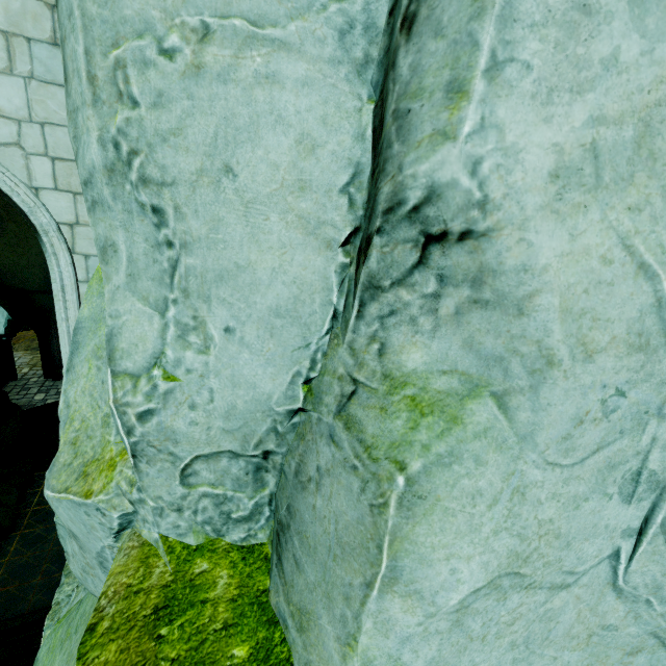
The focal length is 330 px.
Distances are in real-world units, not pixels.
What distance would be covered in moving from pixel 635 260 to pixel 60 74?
20.0ft

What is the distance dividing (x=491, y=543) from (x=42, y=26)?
6.46 m

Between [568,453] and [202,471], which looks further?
[202,471]

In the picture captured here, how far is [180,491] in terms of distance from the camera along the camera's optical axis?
1.16 metres

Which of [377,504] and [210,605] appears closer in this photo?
[377,504]

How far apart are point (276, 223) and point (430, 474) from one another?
782 millimetres

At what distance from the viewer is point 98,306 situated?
1.44m

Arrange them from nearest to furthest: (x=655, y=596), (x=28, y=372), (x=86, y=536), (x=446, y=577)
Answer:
1. (x=446, y=577)
2. (x=655, y=596)
3. (x=86, y=536)
4. (x=28, y=372)

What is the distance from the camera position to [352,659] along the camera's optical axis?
2.70ft

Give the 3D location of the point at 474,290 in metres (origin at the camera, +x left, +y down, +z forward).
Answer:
(-0.34, -0.10, 0.79)

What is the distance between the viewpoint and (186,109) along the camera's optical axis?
891 millimetres

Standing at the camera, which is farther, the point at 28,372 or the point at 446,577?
the point at 28,372

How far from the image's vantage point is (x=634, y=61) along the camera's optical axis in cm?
69

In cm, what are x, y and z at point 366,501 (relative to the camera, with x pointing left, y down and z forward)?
(-9, 42, 84)

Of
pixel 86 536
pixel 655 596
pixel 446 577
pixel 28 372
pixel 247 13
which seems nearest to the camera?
pixel 446 577

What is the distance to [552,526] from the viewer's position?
851 millimetres

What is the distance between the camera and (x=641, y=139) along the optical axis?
72cm

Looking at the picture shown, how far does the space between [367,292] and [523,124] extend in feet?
1.60

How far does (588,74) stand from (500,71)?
0.19 meters

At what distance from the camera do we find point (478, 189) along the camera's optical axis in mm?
705

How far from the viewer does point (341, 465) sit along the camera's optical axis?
916mm

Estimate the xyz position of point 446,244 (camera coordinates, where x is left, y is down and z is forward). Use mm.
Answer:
(-266, -207, 776)

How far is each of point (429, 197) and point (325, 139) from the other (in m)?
0.39
